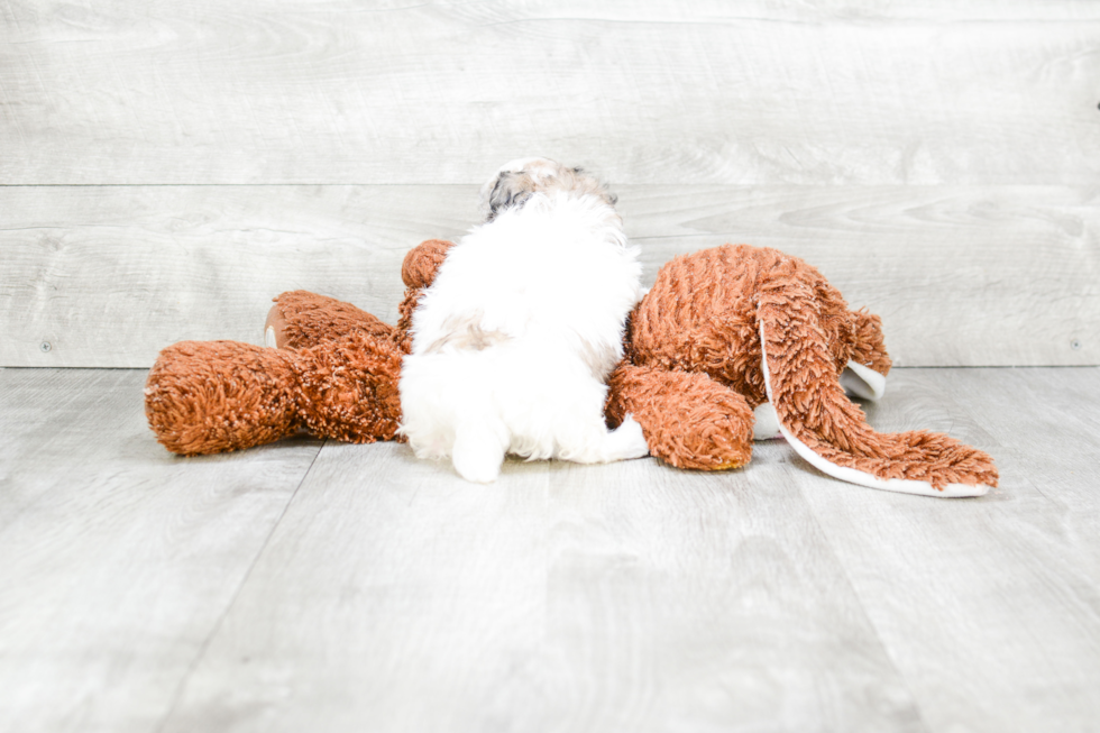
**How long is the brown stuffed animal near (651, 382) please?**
Roughly 47.7cm

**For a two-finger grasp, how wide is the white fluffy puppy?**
Roughly 11.3cm

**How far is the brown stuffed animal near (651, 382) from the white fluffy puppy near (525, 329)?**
Roughly 8.2cm

